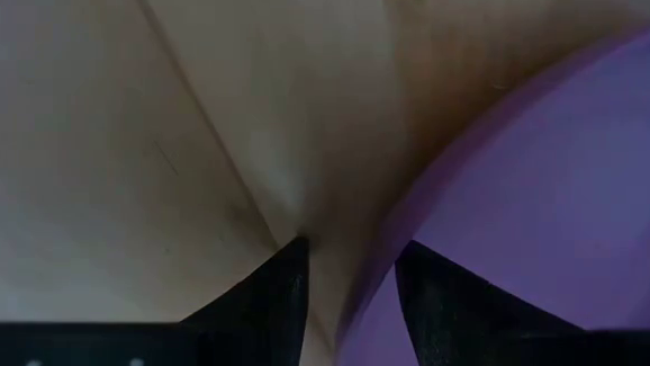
What distance separates pixel column 621, row 175 from the camera? Reply in plain English.
Maybe 12.7 cm.
Estimate the camera's range to pixel column 490, row 170. Reply in plain English.
11.1 cm.
How far away does pixel column 28, row 167 sit from the point where this was shot? Reply in plain English.
The camera is 8.0 cm from pixel column 28, row 167.
Looking at this photo, what's the depth of pixel column 391, row 70? Reply in plain English.
Maybe 9.8 cm.
Tell which is farther away: pixel column 117, row 77 or pixel column 629, row 3. Reply in plain English.
I'd go with pixel column 629, row 3.
